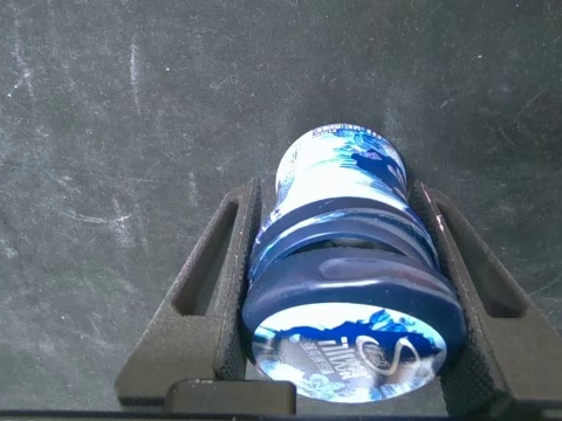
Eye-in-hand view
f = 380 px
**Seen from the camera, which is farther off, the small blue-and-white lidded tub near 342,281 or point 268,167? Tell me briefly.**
That would be point 268,167.

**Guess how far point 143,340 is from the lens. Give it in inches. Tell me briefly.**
Maybe 3.0 inches.

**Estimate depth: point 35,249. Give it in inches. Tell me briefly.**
I'd estimate 7.0 inches.

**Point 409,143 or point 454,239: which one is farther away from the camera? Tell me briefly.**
I'd go with point 409,143.

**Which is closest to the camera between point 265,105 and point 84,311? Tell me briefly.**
Point 265,105 is in front.

